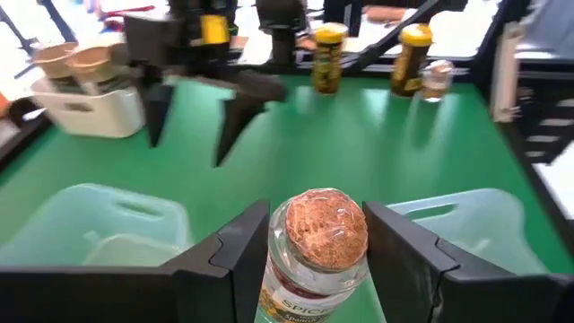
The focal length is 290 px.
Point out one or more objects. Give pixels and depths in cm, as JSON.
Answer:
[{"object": "spice jar", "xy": [319, 247], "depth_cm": 8.5}, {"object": "lid", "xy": [327, 229], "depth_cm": 8.9}]

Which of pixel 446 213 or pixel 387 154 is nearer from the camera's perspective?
pixel 446 213

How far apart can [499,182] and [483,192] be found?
0.248 feet

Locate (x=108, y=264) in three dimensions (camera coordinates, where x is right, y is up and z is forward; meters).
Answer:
(-0.195, -0.108, 0.311)

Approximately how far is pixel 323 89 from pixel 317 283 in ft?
1.492

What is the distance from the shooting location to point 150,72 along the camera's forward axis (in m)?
0.285

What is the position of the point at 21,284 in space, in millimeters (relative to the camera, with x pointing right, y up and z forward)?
(-32, -15, 35)

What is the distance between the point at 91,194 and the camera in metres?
0.285

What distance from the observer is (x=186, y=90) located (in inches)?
21.14

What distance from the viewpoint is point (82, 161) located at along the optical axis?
41.8 cm

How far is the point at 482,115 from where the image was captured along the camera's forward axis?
46.8 centimetres

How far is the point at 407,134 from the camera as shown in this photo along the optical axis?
44.1 centimetres

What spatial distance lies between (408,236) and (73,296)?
2.72 inches

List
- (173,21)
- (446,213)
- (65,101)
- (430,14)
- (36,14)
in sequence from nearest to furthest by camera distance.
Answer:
1. (173,21)
2. (446,213)
3. (65,101)
4. (430,14)
5. (36,14)

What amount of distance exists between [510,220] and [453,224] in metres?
0.053

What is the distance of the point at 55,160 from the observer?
42.2 centimetres

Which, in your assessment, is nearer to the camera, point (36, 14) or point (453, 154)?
point (453, 154)

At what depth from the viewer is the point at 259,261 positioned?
0.280 feet
